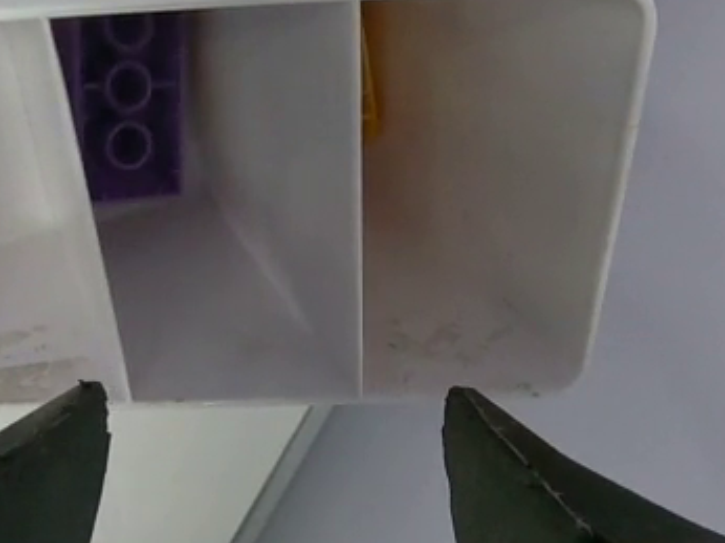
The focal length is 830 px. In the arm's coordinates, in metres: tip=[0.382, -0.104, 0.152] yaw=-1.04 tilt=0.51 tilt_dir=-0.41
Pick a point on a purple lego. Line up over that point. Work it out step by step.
Purple lego: at (120, 57)
Spot straight below the gripper: (139, 189)
Offset right in the picture ~ -0.001 m
Offset up in the picture ~ 0.038 m
Picture right, in the arm's axes = (cos(yaw), sin(yaw)) = (cos(-1.04), sin(-1.04)) = (0.506, -0.862)
Picture up, in the arm's axes = (-sin(yaw), cos(yaw)) = (0.862, 0.506)
Move = offset right * picture right + offset up * picture up = -0.001 * (0.506, -0.862) + 0.038 * (0.862, 0.506) = (0.032, 0.020) m
Goal = tip + move = (0.382, -0.104) + (0.032, 0.020) = (0.414, -0.084) m
Length of the move = sqrt(0.032**2 + 0.020**2) = 0.038 m
Already lined up (within 0.02 m)? 0.038 >= 0.02, so no
